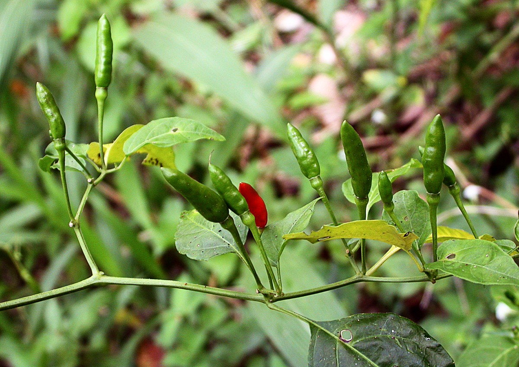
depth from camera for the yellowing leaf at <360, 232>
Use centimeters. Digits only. 21.7
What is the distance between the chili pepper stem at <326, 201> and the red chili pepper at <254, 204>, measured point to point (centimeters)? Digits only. 3.0
